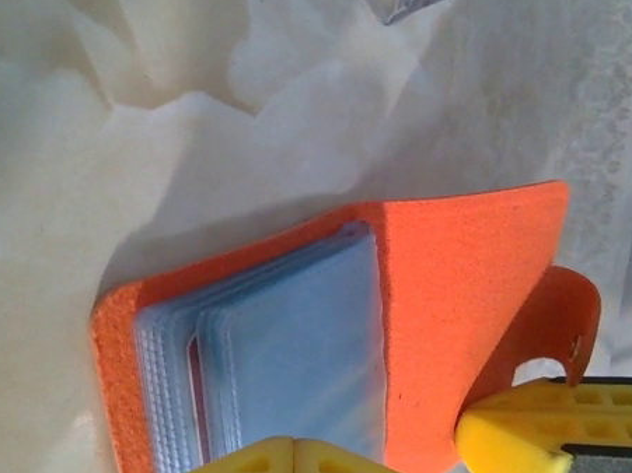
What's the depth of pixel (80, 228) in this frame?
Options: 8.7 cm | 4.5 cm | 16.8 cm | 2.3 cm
8.7 cm
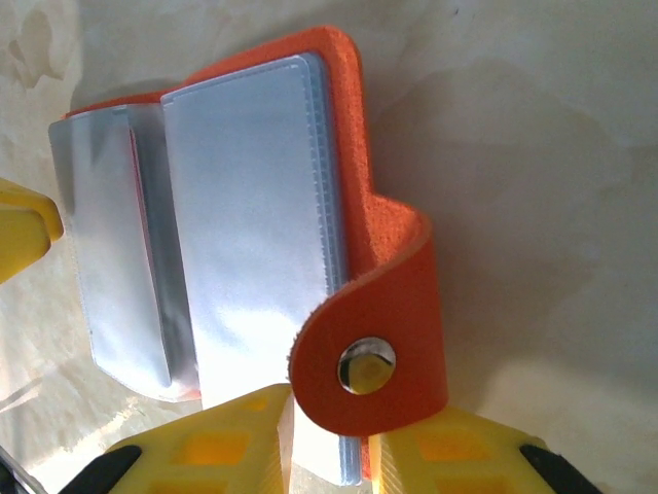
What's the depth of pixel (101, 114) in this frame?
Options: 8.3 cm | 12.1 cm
12.1 cm
